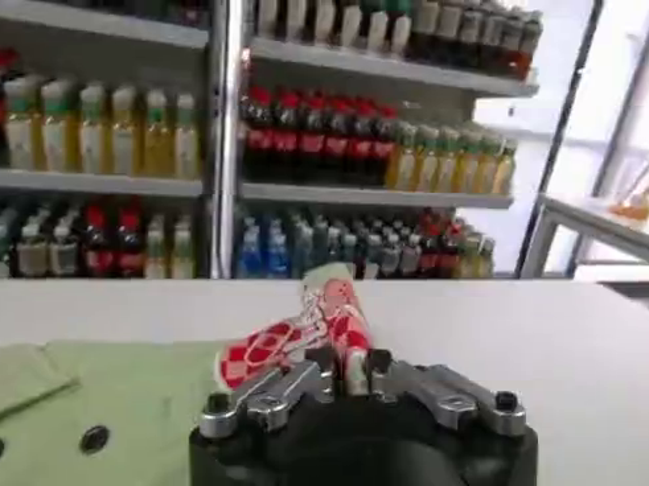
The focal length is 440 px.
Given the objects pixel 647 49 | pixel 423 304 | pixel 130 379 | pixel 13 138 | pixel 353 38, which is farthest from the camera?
pixel 647 49

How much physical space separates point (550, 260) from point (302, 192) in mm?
1938

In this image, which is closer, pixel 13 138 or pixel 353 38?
pixel 13 138

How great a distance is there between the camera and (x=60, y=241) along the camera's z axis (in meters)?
1.063

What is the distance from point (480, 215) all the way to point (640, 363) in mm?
1762

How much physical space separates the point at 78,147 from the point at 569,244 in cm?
250.0

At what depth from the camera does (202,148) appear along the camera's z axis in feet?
3.641

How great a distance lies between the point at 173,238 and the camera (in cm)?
119.5

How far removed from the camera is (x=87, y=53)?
47.88 inches

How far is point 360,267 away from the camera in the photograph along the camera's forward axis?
53.57 inches

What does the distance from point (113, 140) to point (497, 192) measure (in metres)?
1.145

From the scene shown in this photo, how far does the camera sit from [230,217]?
1086 mm

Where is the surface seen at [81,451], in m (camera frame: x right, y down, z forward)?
(-0.142, 0.122, 0.250)

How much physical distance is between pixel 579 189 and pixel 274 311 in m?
2.449

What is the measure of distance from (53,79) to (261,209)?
2.133 ft

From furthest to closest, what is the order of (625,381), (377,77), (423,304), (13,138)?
(377,77) → (13,138) → (423,304) → (625,381)

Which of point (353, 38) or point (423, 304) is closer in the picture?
point (423, 304)

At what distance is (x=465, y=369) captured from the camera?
39.3 cm

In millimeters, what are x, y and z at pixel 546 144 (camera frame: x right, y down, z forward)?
(1115, -493, 2191)

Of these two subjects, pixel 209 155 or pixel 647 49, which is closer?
pixel 209 155

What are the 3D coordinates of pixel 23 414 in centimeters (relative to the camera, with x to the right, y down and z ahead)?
(-18.8, 10.7, 26.7)

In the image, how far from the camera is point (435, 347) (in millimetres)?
419

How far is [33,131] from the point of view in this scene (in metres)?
0.984
